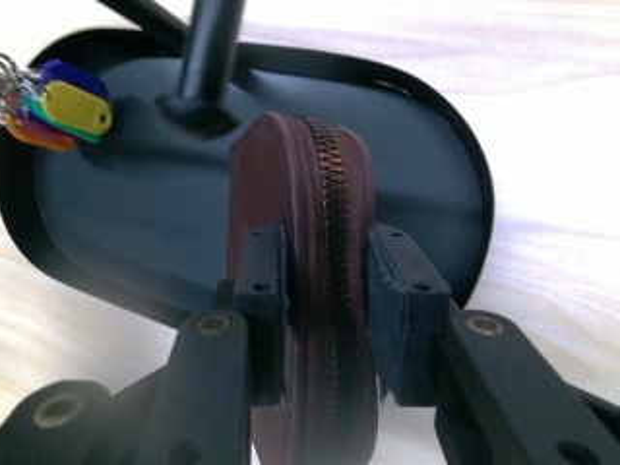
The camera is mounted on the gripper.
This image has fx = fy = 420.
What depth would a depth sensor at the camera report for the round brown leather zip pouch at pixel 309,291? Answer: Looks like 10 centimetres.
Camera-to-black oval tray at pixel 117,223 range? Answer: It's about 26 centimetres away.
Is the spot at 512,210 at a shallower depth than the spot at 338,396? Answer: Nope.
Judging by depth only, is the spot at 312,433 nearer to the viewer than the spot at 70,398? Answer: Nope.
